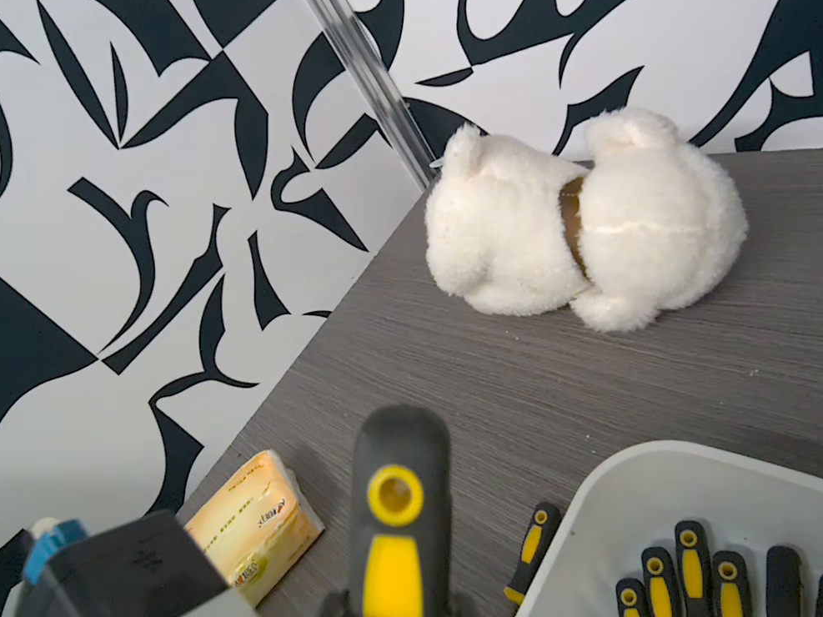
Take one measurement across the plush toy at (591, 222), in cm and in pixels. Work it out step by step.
Real span ≈ 22.6 cm
Opposite edges: (427, 240), (742, 207)
Span in the image = √((742 − 427)² + (240 − 207)²) = 317 px
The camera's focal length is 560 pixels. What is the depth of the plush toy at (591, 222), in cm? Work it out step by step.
Distance from the camera = focal length × real span / span in the image = 560 × 22.6 / 317 = 39.9 cm
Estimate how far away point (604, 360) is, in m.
0.436
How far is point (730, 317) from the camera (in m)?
0.403
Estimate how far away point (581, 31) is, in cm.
54.1
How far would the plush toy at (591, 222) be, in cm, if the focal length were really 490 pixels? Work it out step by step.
Distance from the camera = focal length × real span / span in the image = 490 × 22.6 / 317 = 34.9 cm
